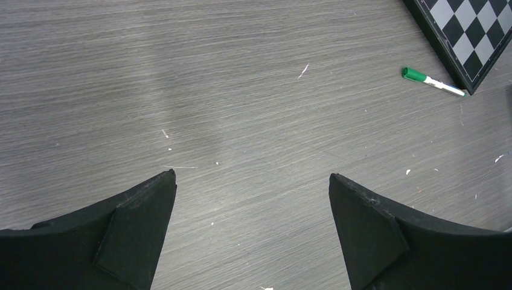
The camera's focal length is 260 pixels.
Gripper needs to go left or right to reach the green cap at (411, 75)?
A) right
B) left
A
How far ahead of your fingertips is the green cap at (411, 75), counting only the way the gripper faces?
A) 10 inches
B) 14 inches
A
